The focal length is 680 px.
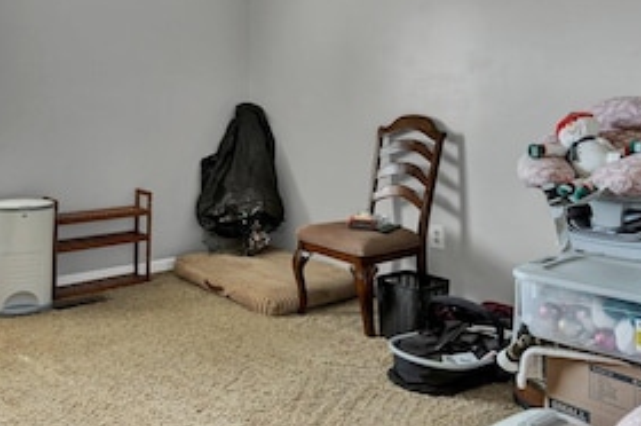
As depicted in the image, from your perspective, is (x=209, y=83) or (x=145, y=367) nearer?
(x=145, y=367)

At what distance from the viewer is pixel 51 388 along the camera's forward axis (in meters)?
2.72

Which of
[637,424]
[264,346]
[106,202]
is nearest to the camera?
[637,424]

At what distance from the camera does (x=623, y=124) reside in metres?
2.82

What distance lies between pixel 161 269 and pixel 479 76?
232cm

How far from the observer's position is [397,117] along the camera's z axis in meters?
3.98

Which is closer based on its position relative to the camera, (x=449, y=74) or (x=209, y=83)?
(x=449, y=74)

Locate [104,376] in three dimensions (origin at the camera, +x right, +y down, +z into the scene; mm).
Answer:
(-909, 669, 2852)

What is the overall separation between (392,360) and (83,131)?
7.26ft

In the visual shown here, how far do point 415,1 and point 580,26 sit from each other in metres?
0.94

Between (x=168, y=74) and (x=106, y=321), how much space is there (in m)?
1.70

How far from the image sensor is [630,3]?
3.09 metres

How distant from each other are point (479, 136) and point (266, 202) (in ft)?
4.98

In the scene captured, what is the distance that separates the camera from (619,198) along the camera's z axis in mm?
2704

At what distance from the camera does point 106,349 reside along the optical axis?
3134 mm

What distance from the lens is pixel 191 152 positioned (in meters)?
4.54

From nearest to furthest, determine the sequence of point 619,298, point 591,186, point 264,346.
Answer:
point 619,298 < point 591,186 < point 264,346

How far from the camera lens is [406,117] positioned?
386 cm

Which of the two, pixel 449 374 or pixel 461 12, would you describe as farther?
pixel 461 12

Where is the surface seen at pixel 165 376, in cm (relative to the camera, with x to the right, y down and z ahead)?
(-66, 67, 290)

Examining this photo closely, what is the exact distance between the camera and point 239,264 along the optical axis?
4.25m

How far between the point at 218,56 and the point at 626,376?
10.6ft

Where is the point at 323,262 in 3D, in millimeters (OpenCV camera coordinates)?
(0, 289, 4385)
